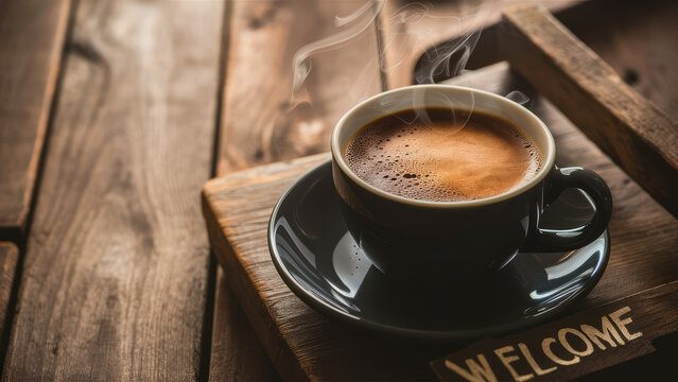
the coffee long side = 0.09 m.
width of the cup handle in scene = 0.03 m.
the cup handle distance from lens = 0.42 m.
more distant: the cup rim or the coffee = The coffee.
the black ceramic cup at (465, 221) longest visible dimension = 0.11 m.
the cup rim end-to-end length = 0.09 m.
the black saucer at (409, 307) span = 0.13 m.
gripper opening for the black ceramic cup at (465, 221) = 0.08 m.
